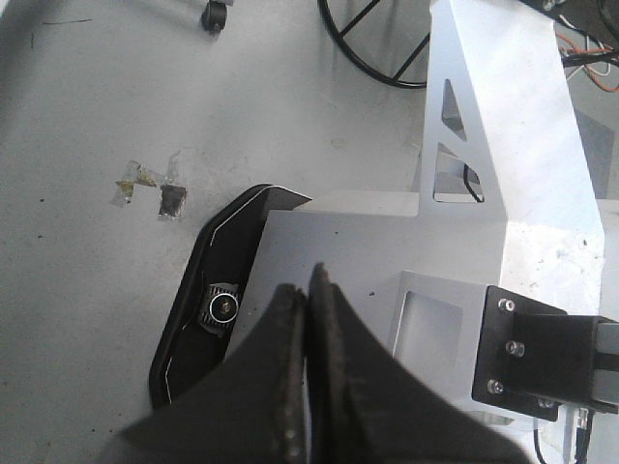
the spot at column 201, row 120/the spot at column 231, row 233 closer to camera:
the spot at column 231, row 233
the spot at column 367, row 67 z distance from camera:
47.3 inches
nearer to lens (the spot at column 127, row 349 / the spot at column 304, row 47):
the spot at column 127, row 349
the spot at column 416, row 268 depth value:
20.3 inches
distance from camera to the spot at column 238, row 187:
40.5 inches
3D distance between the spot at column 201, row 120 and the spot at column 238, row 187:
6.4 inches
